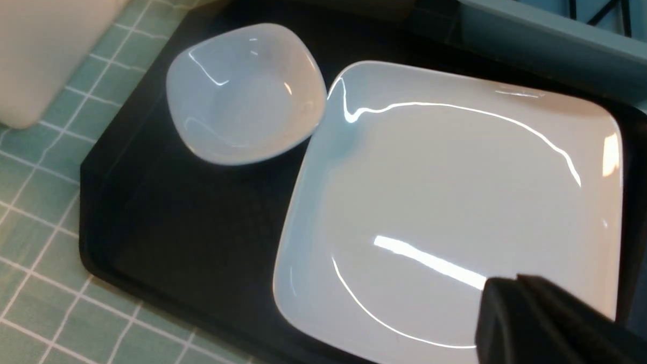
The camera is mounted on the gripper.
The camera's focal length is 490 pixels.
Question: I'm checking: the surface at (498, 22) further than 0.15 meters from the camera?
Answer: yes

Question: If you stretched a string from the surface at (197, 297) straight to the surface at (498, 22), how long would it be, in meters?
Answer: The direct distance between the surface at (197, 297) and the surface at (498, 22) works out to 0.307 meters.

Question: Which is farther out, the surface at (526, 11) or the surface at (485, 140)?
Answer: Of the surface at (526, 11) and the surface at (485, 140), the camera is farther from the surface at (485, 140).

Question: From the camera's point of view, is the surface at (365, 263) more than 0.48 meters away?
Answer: no

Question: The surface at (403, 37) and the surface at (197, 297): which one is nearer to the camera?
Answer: Comparing how far the surface at (403, 37) and the surface at (197, 297) are from the camera, the nearer is the surface at (197, 297).

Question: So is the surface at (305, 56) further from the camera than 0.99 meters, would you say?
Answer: no

